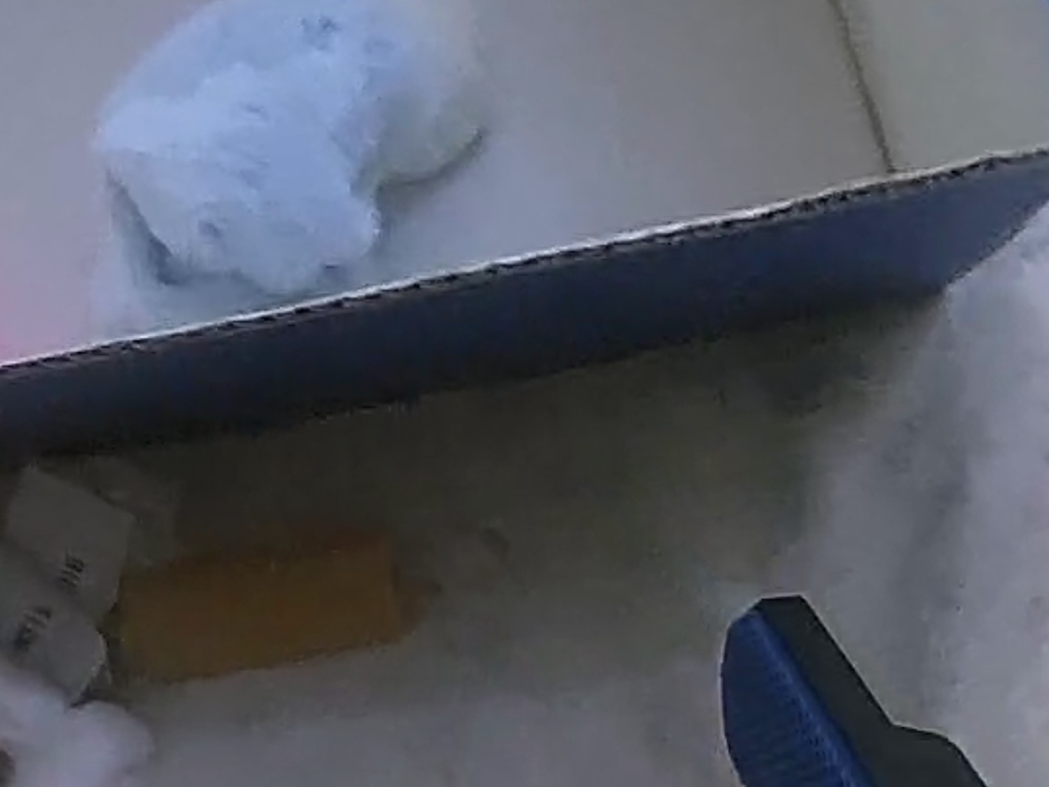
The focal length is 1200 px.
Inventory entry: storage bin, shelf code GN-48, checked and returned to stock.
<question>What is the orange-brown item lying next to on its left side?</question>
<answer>It is next to some pale tags with dark printing on them.</answer>
<question>Distance of the tan block at pixel <263, 609> relative to the blue plush at pixel <292, 142>? I need it in millimetres. Reply in plain English.</question>
<answer>Going straight from the blue plush at pixel <292, 142> to the tan block at pixel <263, 609> covers 91 mm.</answer>
<question>Tell me how far into the scene the tan block at pixel <263, 609> sits, measured from the camera. I need it in millimetres. Reply in plain English.</question>
<answer>Seen from the camera, the tan block at pixel <263, 609> lies at a depth of 222 mm.</answer>
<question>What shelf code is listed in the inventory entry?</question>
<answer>GN-48</answer>
<question>How wide is the tan block at pixel <263, 609>, so I know how far to open the claw? I need it in millimetres. Reply in plain English.</question>
<answer>Width-wise, the tan block at pixel <263, 609> comes in at 23 mm.</answer>
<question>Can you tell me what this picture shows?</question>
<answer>A dim, blurry view shows a fluffy pale object beyond a thin dark wall, with an orange-brown item and pale tags on the near side and a blue and black gripper tip at the lower right.</answer>
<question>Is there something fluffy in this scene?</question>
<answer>Yes, there is something fluffy here.</answer>
